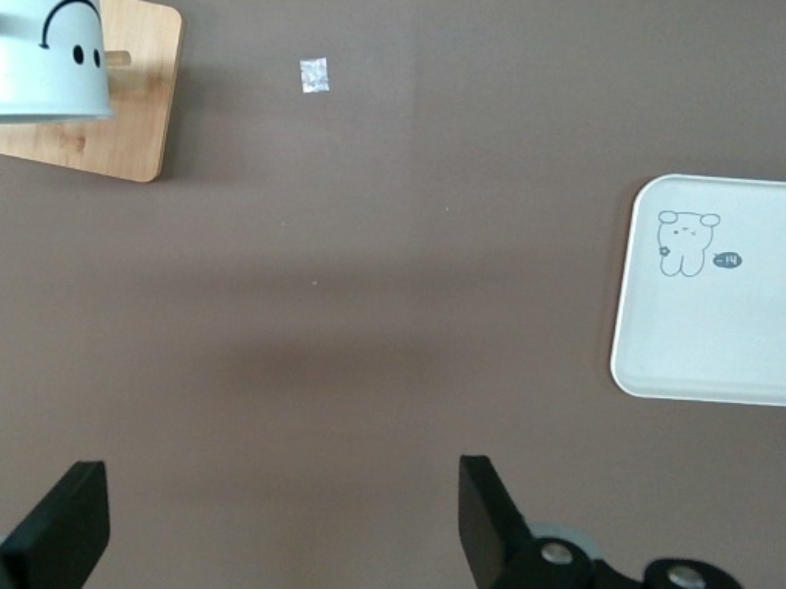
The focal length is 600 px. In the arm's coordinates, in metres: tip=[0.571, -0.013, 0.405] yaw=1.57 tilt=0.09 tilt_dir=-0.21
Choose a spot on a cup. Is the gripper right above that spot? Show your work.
Cup: pixel (3, 17)
Going straight down, the gripper lands at: (321, 238)
Gap right in the picture ~ -0.134 m
Gap up in the picture ~ 0.149 m
Picture right, in the arm's axes = (cos(yaw), sin(yaw)) = (cos(1.57), sin(1.57)) = (0.001, 1.000)
Picture up, in the arm's axes = (-sin(yaw), cos(yaw)) = (-1.000, 0.001)
Move = gap right * picture right + gap up * picture up = -0.134 * (0.001, 1.000) + 0.149 * (-1.000, 0.001) = (-0.149, -0.134) m
Target = tip + move = (0.571, -0.013) + (-0.149, -0.134) = (0.422, -0.147) m
Distance to move = sqrt((-0.149)**2 + (-0.134)**2) = 0.200 m
Lined up (within 0.02 m)? 0.200 >= 0.02, so no
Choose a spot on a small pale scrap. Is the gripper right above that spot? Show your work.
Small pale scrap: pixel (316, 73)
Going straight down, the gripper lands at: (321, 238)
Gap right in the picture ~ -0.002 m
Gap up in the picture ~ 0.153 m
Picture right, in the arm's axes = (cos(yaw), sin(yaw)) = (cos(1.57), sin(1.57)) = (0.001, 1.000)
Picture up, in the arm's axes = (-sin(yaw), cos(yaw)) = (-1.000, 0.001)
Move = gap right * picture right + gap up * picture up = -0.002 * (0.001, 1.000) + 0.153 * (-1.000, 0.001) = (-0.153, -0.002) m
Target = tip + move = (0.571, -0.013) + (-0.153, -0.002) = (0.418, -0.015) m
Distance to move = sqrt((-0.153)**2 + (-0.002)**2) = 0.153 m
Lined up (within 0.02 m)? 0.153 >= 0.02, so no
